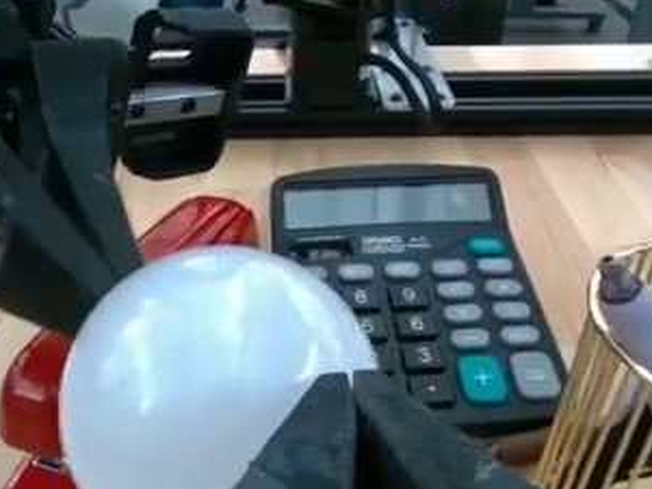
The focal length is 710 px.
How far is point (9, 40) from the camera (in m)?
0.164
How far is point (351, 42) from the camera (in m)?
0.466
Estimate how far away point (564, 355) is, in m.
0.316
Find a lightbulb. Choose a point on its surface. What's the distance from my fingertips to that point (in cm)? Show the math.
Where the fingertips would meet: at (351, 418), depth ≈ 10.9 cm
Lightbulb: at (219, 329), depth ≈ 11.8 cm
Ahead = object depth - fingertip depth = 11.8 - 10.9 = 0.9 cm
Right of the fingertips ≈ -2.1 cm
Down from the fingertips ≈ -1.3 cm
Distance = √(ahead² + right² + down²) = √(0.9² + (-2.1)² + (-1.3)²) = 2.6 cm
